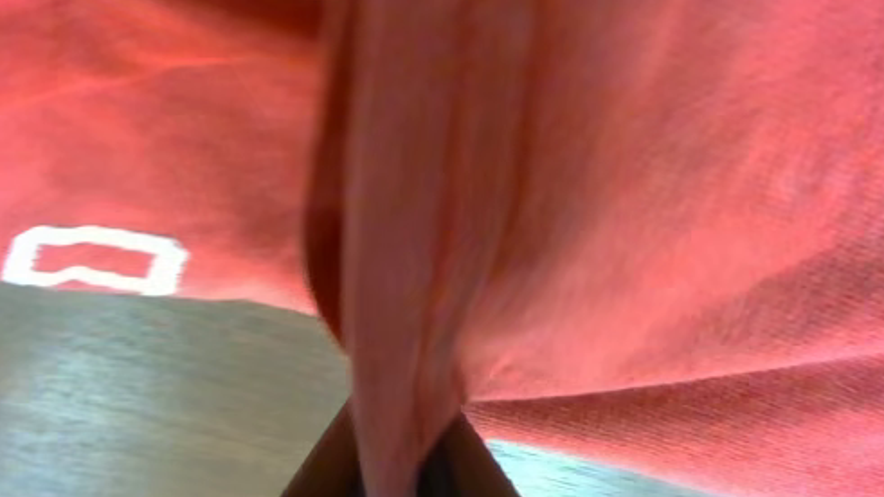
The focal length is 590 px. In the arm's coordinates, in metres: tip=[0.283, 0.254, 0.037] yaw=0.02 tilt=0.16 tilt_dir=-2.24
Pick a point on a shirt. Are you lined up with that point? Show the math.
Shirt: pixel (404, 245)
Where the gripper would land: (411, 307)
Offset right in the picture ≈ -0.002 m
Offset up in the picture ≈ 0.013 m
Picture right, in the arm's axes = (cos(yaw), sin(yaw)) = (cos(0.02), sin(0.02)) = (1.000, 0.020)
Picture up, in the arm's axes = (-sin(yaw), cos(yaw)) = (-0.020, 1.000)
Move = offset right × picture right + offset up × picture up = -0.002 × (1.000, 0.020) + 0.013 × (-0.020, 1.000) = (-0.002, 0.013) m
New position = tip + move = (0.283, 0.254) + (-0.002, 0.013) = (0.281, 0.267) m
Length of the move = √((-0.002)² + 0.013²) = 0.013 m
Lined up (within 0.02 m)? 0.013 < 0.02, so yes
